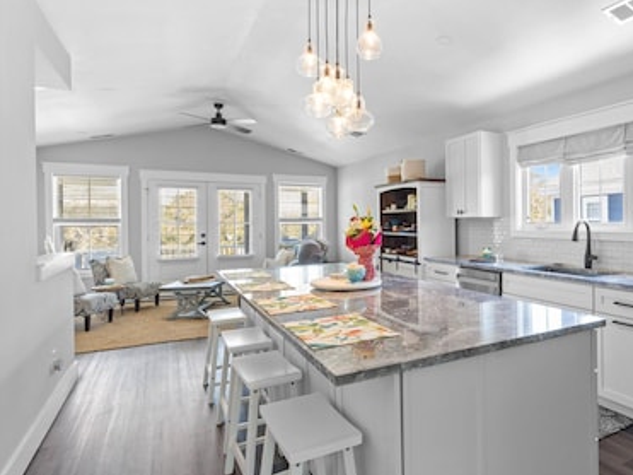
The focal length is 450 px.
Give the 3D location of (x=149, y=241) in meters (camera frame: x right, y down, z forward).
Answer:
(-2.67, 0.05, 8.34)

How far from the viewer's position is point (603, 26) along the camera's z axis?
8.59 ft

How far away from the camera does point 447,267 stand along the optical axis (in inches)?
179

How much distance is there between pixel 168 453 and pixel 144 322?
3879mm

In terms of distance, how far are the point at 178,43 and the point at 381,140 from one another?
304 centimetres

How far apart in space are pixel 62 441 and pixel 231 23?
11.0 feet

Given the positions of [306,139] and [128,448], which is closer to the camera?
[128,448]

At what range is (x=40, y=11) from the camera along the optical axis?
3.39m

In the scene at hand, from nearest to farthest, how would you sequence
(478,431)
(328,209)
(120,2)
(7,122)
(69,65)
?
1. (478,431)
2. (7,122)
3. (120,2)
4. (69,65)
5. (328,209)

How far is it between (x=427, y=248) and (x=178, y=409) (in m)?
2.92

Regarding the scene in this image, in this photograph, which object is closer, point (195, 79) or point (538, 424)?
point (538, 424)

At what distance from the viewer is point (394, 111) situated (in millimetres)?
5192

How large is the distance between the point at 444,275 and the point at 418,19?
2537mm

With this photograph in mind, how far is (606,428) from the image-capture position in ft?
8.43

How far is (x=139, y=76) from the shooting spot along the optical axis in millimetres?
5149

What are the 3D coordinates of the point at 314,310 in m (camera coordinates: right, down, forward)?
(0.02, 0.33, 2.13)

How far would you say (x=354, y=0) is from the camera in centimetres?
330

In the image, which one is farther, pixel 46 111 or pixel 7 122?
pixel 46 111

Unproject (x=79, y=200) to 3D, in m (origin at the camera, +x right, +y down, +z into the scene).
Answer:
(-3.62, -0.61, 8.08)

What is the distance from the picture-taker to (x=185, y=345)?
5354 millimetres

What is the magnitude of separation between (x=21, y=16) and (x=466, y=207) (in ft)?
12.5

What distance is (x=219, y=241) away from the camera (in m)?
8.70

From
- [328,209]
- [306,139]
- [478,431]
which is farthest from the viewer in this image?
[328,209]
